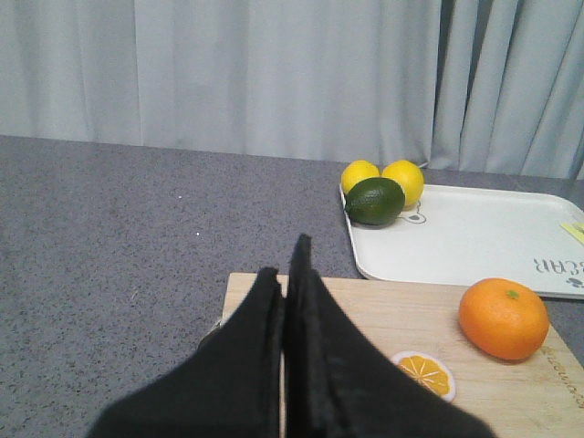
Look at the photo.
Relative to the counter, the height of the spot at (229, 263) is 0 millimetres.
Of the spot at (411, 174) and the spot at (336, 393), the spot at (336, 393) is higher.
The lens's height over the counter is 314 millimetres.
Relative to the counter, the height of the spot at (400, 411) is 262 millimetres.
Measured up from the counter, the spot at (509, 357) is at 27 millimetres.
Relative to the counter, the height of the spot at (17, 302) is 0 millimetres.
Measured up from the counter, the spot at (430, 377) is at 17 millimetres.
